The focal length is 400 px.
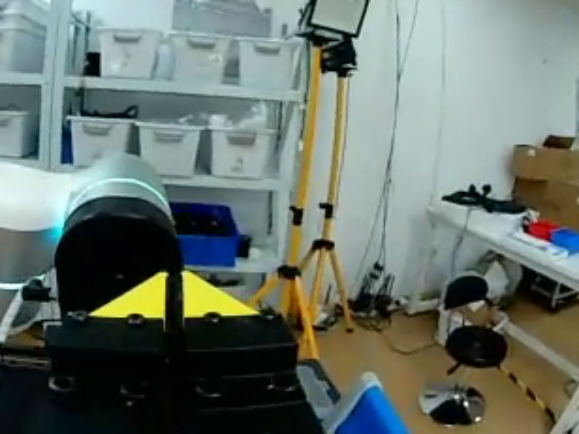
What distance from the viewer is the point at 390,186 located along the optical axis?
2.670 m

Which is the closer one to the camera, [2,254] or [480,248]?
[2,254]

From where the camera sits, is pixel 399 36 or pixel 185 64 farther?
pixel 399 36

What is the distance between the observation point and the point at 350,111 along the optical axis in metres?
2.452

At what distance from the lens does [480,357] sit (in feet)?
5.049

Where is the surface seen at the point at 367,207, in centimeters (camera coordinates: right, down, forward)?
(52.8, -4.7, 265.1)

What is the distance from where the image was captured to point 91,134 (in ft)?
5.040

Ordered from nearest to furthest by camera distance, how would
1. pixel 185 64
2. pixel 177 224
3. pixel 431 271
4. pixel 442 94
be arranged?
pixel 185 64, pixel 177 224, pixel 442 94, pixel 431 271

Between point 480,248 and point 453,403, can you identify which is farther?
point 480,248

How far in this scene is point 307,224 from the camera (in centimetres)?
249.8

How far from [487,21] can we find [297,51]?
1994mm

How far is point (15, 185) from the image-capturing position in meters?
0.293

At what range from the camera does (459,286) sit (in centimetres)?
173.4

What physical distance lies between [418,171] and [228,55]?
1619mm

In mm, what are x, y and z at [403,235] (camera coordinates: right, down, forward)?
(834, 162, 2819)

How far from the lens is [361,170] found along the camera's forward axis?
8.435 ft

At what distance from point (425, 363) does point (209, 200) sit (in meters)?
1.640

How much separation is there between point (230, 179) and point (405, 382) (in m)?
1.428

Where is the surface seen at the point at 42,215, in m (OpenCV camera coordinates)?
(-0.212, 0.006, 0.298)

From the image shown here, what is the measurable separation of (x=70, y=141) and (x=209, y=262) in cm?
88.1

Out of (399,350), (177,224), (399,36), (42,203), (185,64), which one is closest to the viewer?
(42,203)

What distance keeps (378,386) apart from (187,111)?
1994mm

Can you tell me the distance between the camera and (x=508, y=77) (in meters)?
2.826
